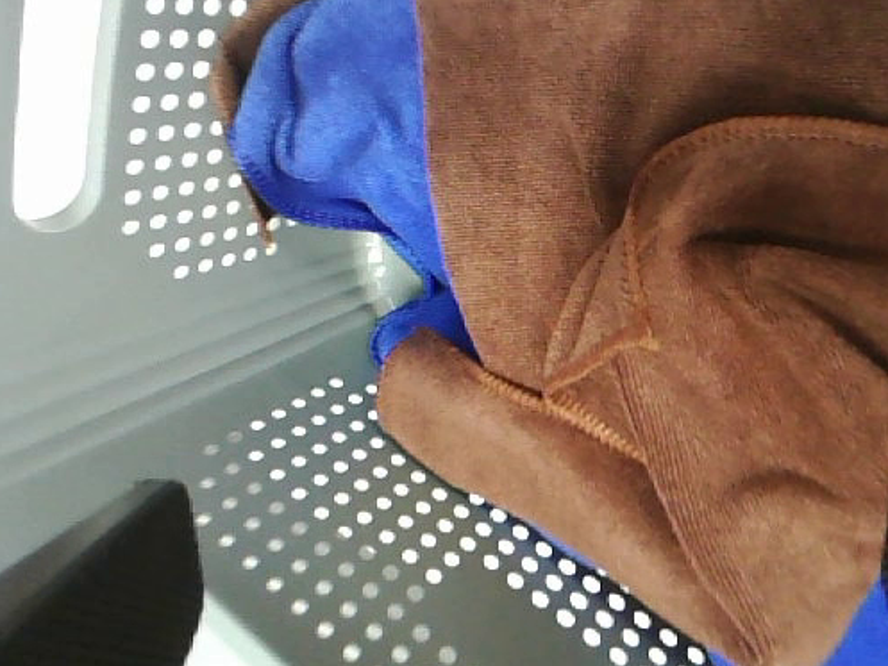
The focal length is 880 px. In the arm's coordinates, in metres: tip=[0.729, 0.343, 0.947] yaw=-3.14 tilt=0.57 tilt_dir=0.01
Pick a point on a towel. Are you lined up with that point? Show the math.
Towel: at (735, 270)
Going straight down, the gripper lands at: (801, 281)
Offset right in the picture ~ -0.017 m
Offset up in the picture ~ -0.001 m
Picture right, in the arm's axes = (cos(yaw), sin(yaw)) = (cos(-3.14), sin(-3.14)) = (-1.000, -0.002)
Picture up, in the arm's axes = (-sin(yaw), cos(yaw)) = (0.002, -1.000)
Move = offset right * picture right + offset up * picture up = -0.017 * (-1.000, -0.002) + (-0.001) * (0.002, -1.000) = (0.017, 0.001) m
Goal = tip + move = (0.729, 0.343) + (0.017, 0.001) = (0.746, 0.344) m
Distance to move = sqrt(0.017**2 + 0.001**2) = 0.017 m
Lined up (within 0.02 m)? 0.017 < 0.02, so yes
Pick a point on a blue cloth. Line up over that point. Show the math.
Blue cloth: at (326, 111)
Going straight down, the gripper lands at: (801, 281)
Offset right in the picture ~ -0.159 m
Offset up in the picture ~ 0.026 m
Picture right, in the arm's axes = (cos(yaw), sin(yaw)) = (cos(-3.14), sin(-3.14)) = (-1.000, -0.002)
Picture up, in the arm's axes = (-sin(yaw), cos(yaw)) = (0.002, -1.000)
Move = offset right * picture right + offset up * picture up = -0.159 * (-1.000, -0.002) + 0.026 * (0.002, -1.000) = (0.159, -0.026) m
Goal = tip + move = (0.729, 0.343) + (0.159, -0.026) = (0.888, 0.317) m
Distance to move = sqrt(0.159**2 + (-0.026)**2) = 0.161 m
Already lined up (within 0.02 m)? 0.161 >= 0.02, so no
